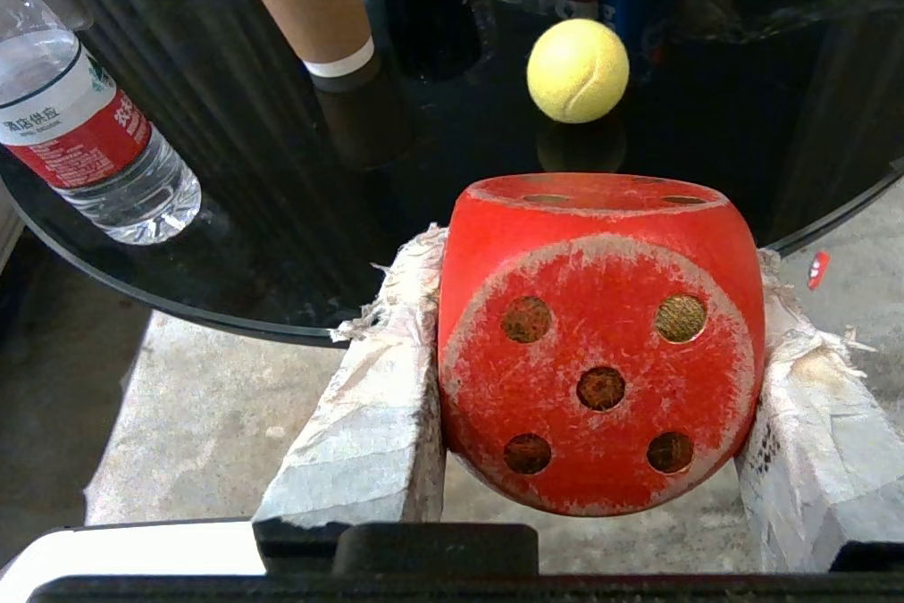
the tennis ball at (577, 70) width, estimated (cm) = 6.4
nearer to lens (the brown paper cup at (316, 14) / the tennis ball at (577, 70)) = tennis ball
depth of the round black bench at (229, 313) (cm) = 34.0
measured depth of the small red cap at (816, 269) (cm) = 79.1
